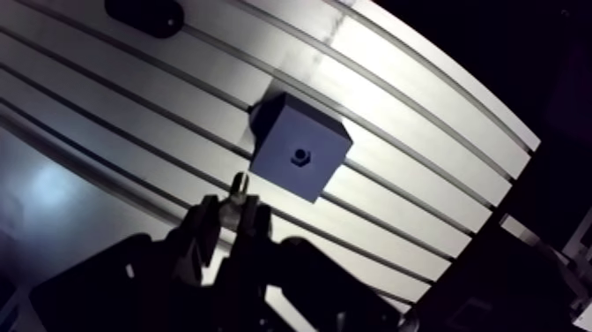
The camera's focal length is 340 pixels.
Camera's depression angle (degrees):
68 deg
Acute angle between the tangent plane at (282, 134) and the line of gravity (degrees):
87 deg
